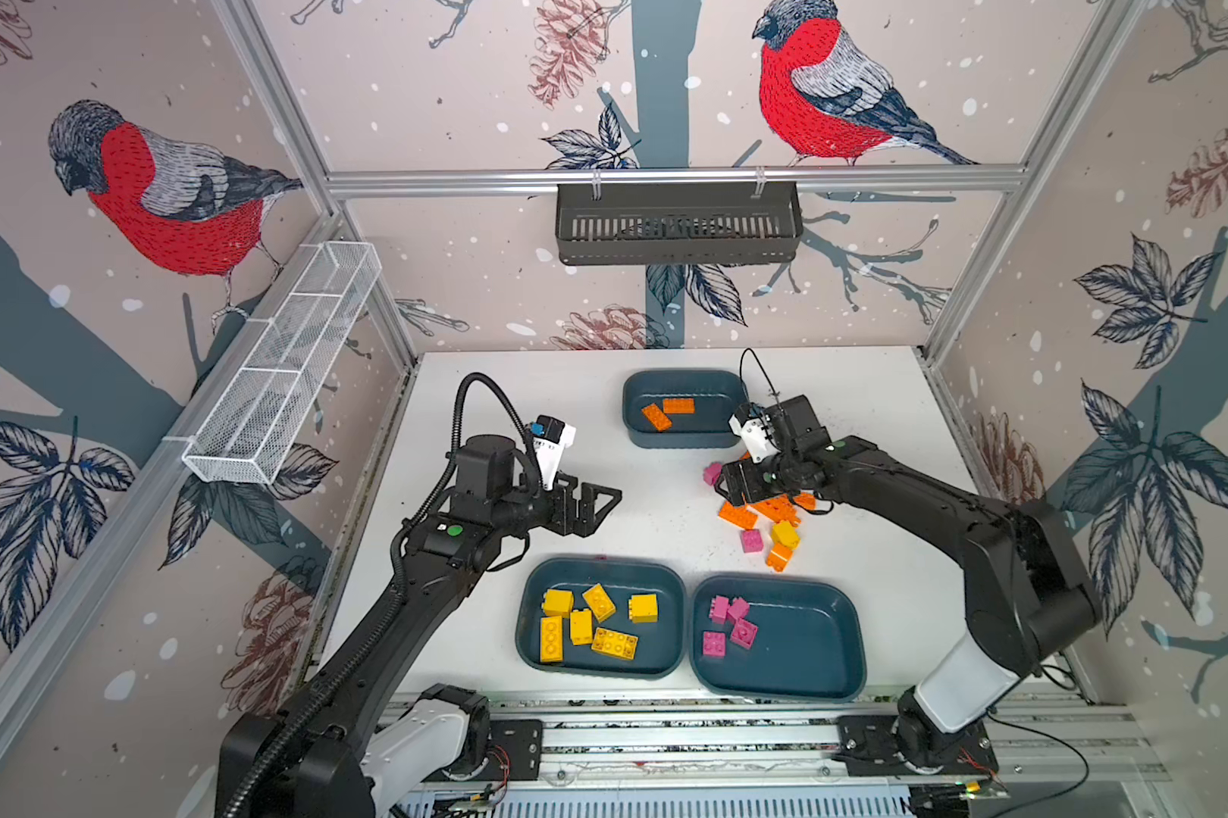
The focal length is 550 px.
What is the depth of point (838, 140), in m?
0.951
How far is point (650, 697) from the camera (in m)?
0.809
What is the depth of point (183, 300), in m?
0.698
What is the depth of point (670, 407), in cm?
113.8
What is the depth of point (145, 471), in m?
0.616
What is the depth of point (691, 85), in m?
0.887
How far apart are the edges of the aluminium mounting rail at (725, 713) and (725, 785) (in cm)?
8.3
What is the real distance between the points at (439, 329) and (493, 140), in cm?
46.8
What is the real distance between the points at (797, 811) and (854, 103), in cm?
104.2
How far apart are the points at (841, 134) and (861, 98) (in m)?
0.059
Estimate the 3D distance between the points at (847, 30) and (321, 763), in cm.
106.5
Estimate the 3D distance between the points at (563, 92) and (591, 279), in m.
0.365
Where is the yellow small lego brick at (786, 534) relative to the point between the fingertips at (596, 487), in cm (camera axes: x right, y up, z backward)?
31.1, -10.2, -14.0
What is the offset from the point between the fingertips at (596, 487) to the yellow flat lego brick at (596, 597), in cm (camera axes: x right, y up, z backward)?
-0.8, -18.8, -7.8
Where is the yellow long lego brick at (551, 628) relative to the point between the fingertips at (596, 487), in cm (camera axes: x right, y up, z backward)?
-7.5, -22.6, -5.4
